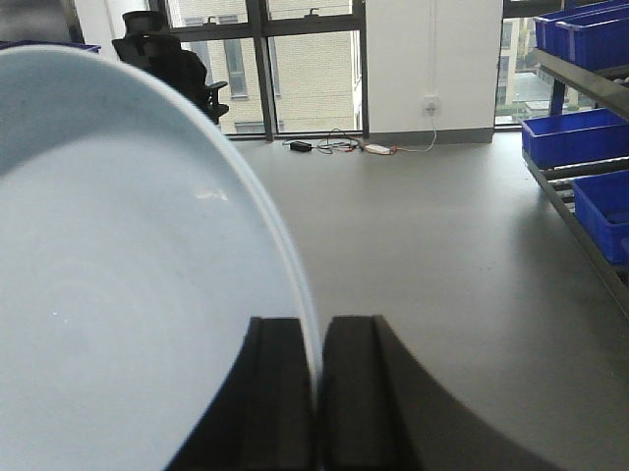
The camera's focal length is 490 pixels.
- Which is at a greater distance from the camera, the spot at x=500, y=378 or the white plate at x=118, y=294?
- The spot at x=500, y=378.
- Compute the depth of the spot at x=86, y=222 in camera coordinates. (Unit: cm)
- 16.5 cm.
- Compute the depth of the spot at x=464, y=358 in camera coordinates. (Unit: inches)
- 60.4 in.
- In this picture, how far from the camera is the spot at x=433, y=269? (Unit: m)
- 2.030 m.
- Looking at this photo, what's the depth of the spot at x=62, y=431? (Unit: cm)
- 16.0 cm.
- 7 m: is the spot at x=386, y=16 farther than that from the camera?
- Nope.
